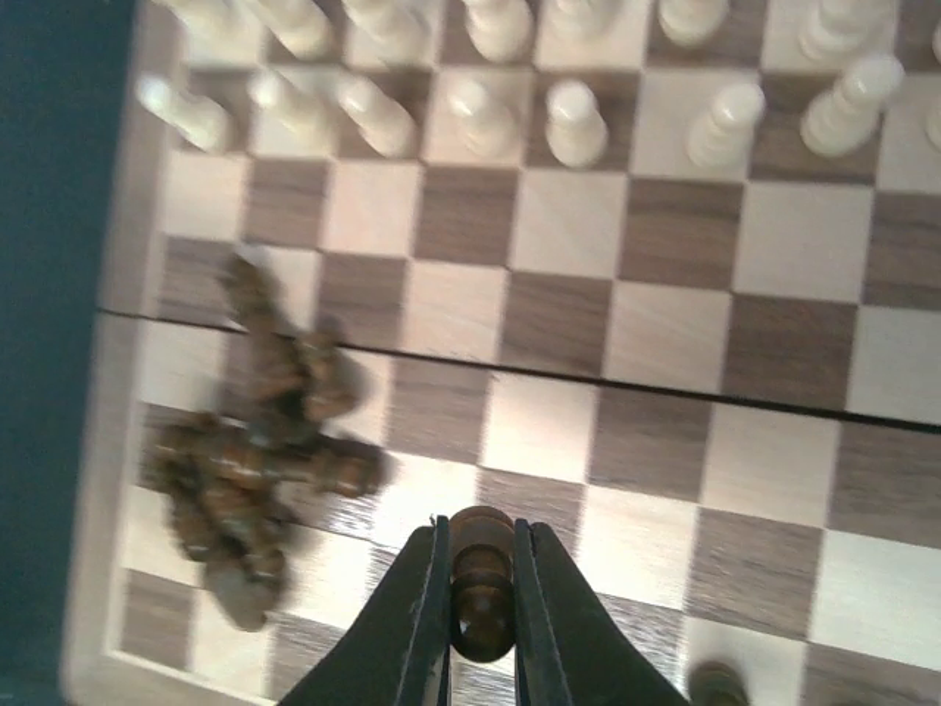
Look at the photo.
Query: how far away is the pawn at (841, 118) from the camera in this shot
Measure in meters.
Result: 0.136 meters
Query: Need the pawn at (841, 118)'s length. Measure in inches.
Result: 1.1 inches
